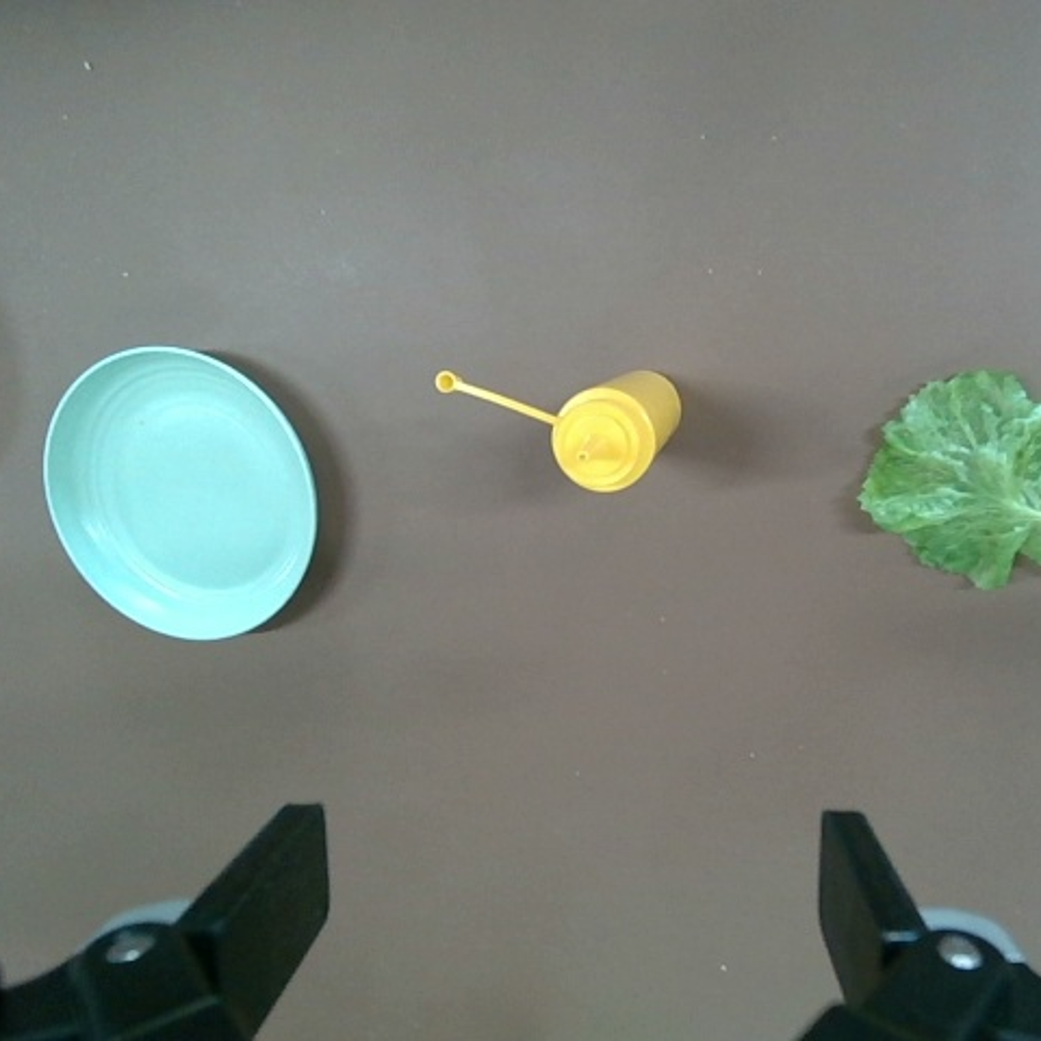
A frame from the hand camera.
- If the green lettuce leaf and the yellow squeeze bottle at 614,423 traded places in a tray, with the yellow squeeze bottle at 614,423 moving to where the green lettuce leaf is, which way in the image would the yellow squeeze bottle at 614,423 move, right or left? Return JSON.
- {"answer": "right"}
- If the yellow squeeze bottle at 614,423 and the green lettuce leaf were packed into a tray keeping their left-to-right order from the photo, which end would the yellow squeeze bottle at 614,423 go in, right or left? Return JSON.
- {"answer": "left"}
